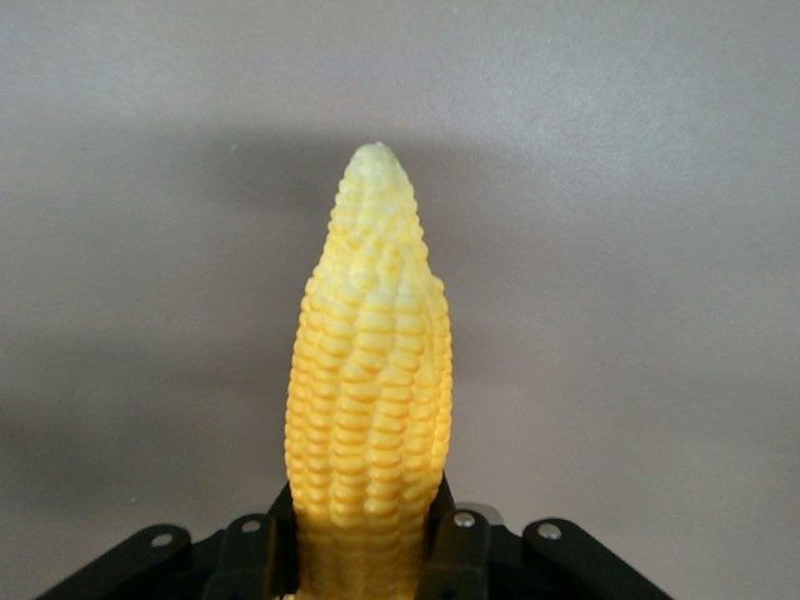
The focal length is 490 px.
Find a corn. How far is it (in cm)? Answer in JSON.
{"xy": [370, 381], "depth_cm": 10.5}
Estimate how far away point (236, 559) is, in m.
0.10
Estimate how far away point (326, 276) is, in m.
0.11
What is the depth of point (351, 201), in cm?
11.3
